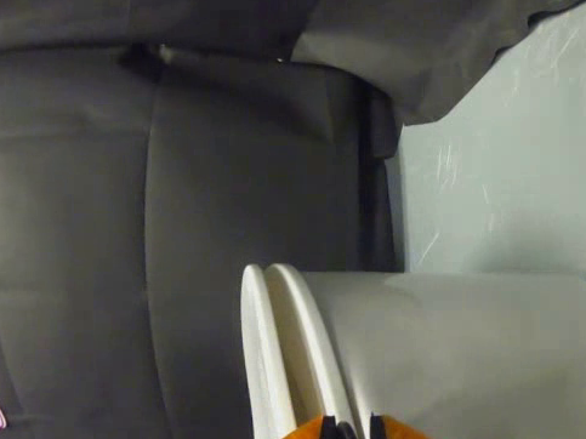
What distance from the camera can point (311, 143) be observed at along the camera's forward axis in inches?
29.79

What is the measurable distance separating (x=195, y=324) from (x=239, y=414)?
0.23 metres

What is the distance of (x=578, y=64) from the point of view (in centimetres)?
35.8

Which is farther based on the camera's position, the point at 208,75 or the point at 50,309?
the point at 208,75

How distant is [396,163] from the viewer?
87.0 centimetres

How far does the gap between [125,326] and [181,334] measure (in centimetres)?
10.5

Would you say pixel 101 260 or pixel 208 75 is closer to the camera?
pixel 101 260

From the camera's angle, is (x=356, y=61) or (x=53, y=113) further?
(x=356, y=61)

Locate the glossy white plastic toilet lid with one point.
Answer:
[266, 341]

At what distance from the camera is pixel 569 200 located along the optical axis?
15.59 inches

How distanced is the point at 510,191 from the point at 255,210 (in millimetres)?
431

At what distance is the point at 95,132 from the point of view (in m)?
0.66

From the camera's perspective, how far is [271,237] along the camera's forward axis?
722 millimetres

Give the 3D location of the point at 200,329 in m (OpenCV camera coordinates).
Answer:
(-0.172, 0.221, 0.681)

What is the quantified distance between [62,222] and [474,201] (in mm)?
711

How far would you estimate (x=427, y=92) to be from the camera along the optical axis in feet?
2.32

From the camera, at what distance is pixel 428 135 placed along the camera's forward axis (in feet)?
2.38

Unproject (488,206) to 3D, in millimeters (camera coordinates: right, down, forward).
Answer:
(298, -28, 560)

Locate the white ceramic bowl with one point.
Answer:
(515, 376)
